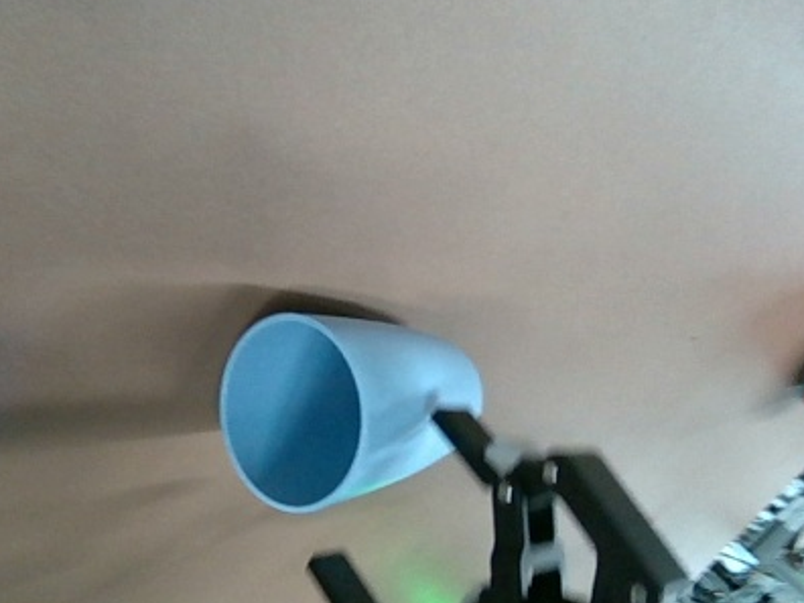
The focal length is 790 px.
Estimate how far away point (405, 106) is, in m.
0.29
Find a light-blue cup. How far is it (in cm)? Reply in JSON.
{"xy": [331, 398], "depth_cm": 36.3}
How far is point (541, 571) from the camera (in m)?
0.30
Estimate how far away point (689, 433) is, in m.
0.78
